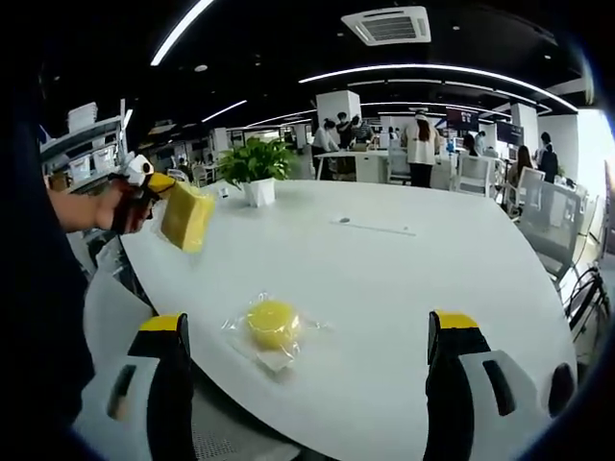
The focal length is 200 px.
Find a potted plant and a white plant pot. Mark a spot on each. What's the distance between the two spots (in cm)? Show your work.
Potted plant: at (251, 167), depth ≈ 76.8 cm
White plant pot: at (259, 192), depth ≈ 90.1 cm
Gap across the image ≈ 8.2 cm
Depth gap = 90.1 - 76.8 = 13.3 cm
Distance = sqrt(gap across the image^2 + depth gap^2) = sqrt(8.2^2 + 13.3^2) = 15.6 cm
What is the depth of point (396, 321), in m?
0.286
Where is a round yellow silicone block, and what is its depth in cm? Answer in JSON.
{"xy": [274, 326], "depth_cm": 26.6}
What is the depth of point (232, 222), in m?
0.788
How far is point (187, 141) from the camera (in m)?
5.317
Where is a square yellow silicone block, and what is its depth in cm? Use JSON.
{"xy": [188, 211], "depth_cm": 22.8}
